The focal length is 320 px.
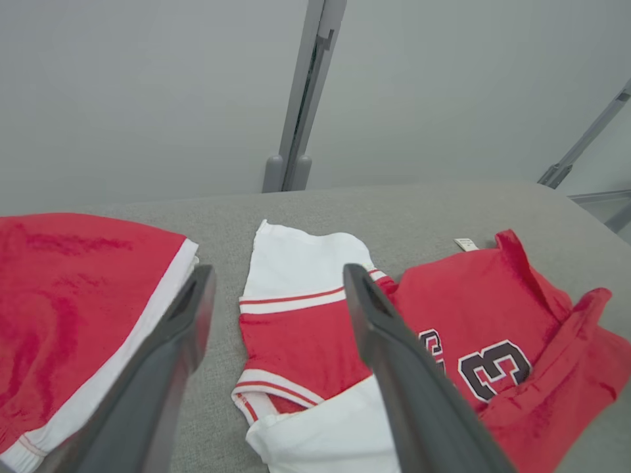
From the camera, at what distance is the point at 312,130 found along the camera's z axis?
2.378ft

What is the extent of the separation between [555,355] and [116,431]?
387 mm

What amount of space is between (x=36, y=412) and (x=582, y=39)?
3.860 ft

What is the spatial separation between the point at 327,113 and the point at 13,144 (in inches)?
23.19

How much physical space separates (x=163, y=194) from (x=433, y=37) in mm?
648

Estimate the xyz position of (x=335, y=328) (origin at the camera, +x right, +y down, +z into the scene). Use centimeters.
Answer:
(1.8, 8.4, 29.1)

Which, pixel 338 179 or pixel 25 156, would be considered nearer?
pixel 25 156

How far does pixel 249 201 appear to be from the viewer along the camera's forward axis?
420 millimetres

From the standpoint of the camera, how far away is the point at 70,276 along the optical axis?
0.844 ft

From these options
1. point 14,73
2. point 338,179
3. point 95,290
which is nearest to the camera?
point 95,290

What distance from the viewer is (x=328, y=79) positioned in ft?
2.133

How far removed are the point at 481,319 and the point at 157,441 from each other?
349 mm

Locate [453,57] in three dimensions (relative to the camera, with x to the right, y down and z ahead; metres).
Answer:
(0.291, -0.381, 0.716)

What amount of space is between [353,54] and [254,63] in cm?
19.6

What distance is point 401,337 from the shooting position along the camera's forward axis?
7.6 cm

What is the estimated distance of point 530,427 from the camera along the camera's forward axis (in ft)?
0.880

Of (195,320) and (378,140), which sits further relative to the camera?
(378,140)

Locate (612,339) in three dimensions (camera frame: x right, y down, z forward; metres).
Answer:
(0.327, 0.113, 0.361)

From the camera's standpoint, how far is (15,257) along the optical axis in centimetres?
24.9

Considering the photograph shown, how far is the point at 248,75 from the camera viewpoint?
58.7 cm

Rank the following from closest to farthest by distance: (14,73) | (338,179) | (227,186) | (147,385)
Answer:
(147,385), (14,73), (227,186), (338,179)

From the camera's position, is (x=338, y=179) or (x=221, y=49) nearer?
(x=221, y=49)

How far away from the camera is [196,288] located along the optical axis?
0.287 ft
